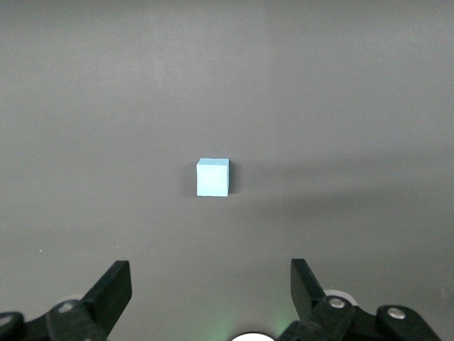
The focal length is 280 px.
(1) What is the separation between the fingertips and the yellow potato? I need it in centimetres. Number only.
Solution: can't see any yellow potato
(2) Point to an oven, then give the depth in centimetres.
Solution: not in this picture
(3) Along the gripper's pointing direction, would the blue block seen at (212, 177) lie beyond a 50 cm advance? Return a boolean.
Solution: false
